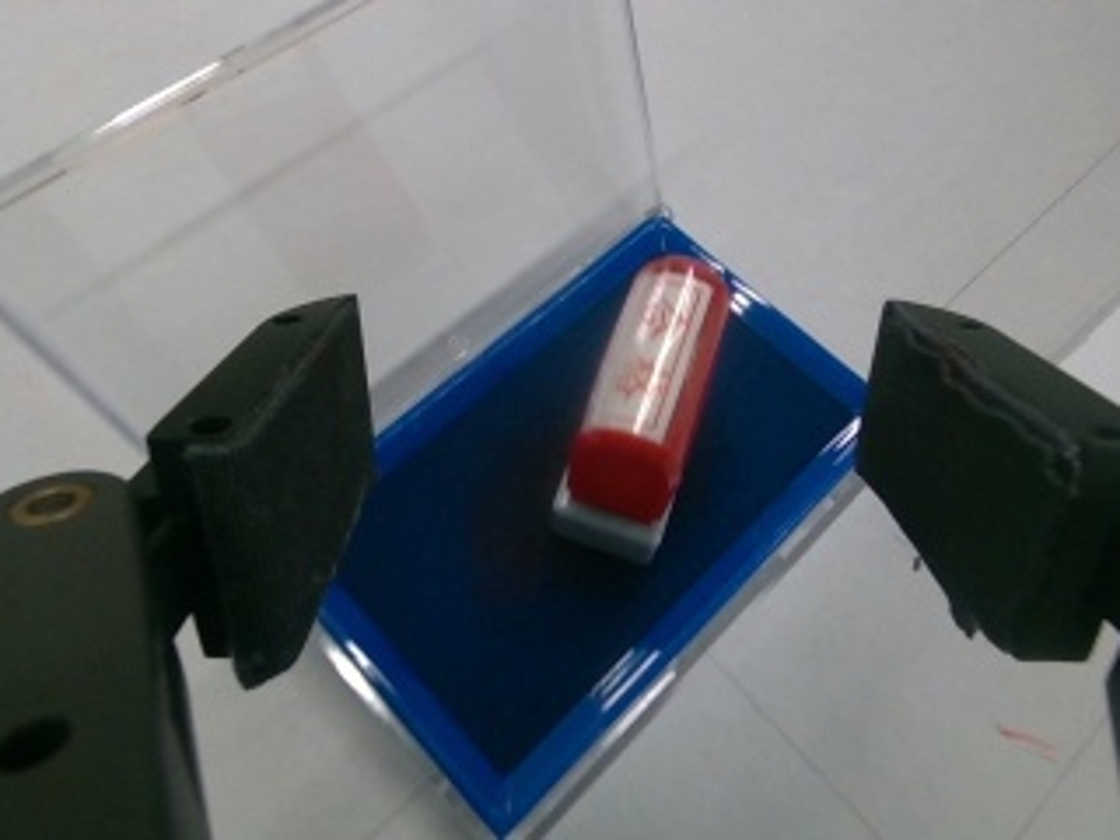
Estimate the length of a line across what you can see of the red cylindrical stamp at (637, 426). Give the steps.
Physical span: about 6.0 cm
Edge pixels: (599, 542), (693, 260)
Apparent span = sqrt((693 - 599)^2 + (542 - 260)^2) = 297 px
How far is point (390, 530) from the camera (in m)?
0.170
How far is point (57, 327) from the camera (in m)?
0.152
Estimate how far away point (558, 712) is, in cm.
15.5
